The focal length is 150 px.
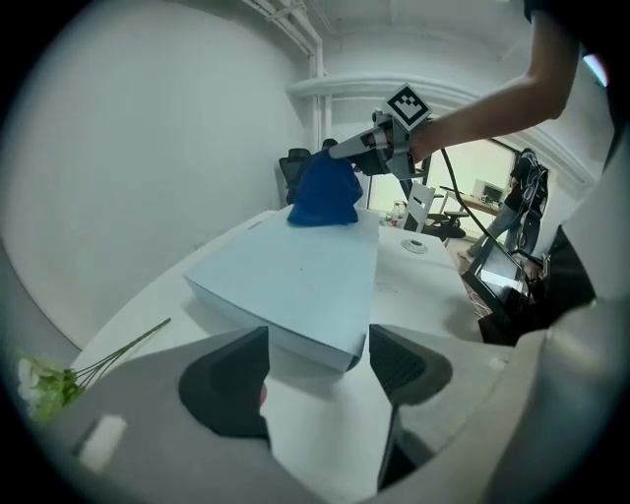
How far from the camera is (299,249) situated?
20.3cm

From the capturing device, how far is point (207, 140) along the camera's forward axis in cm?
86.9

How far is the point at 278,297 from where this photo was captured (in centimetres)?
13.4

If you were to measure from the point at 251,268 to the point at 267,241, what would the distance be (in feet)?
0.21

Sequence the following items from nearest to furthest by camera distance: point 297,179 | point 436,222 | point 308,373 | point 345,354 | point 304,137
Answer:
point 345,354
point 308,373
point 436,222
point 297,179
point 304,137

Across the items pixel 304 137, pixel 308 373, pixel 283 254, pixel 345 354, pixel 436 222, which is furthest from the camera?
pixel 304 137

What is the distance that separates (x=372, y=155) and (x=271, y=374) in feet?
1.21

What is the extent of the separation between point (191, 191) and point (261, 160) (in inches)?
34.91

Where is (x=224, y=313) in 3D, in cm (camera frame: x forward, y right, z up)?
(15.9, -11.4, -7.6)

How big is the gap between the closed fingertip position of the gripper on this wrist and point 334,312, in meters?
0.01

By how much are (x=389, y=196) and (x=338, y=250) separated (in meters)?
2.71

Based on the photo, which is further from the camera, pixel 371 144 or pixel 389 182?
pixel 389 182

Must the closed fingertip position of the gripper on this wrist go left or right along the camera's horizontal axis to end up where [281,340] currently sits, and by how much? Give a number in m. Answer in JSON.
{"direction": "left", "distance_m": 0.043}

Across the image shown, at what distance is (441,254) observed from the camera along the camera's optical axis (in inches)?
11.09

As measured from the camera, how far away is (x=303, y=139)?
209.0cm

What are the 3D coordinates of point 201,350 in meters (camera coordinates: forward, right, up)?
(0.045, -0.048, -0.041)

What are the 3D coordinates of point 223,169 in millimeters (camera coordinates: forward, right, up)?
(1117, -847, 756)

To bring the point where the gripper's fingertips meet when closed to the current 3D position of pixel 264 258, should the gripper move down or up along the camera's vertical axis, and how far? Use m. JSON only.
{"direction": "up", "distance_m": 0.046}

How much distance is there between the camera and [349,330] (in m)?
0.11

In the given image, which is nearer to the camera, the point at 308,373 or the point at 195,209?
the point at 308,373

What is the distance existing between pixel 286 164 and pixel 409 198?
1452 millimetres

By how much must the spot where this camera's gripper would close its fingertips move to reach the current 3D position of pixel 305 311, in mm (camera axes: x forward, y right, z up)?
(12, -18, 3)

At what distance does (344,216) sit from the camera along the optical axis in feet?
0.93

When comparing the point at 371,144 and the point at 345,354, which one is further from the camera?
the point at 371,144

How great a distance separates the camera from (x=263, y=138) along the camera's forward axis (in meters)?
1.40

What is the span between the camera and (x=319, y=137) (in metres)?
1.93

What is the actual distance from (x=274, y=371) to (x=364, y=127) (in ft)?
8.99
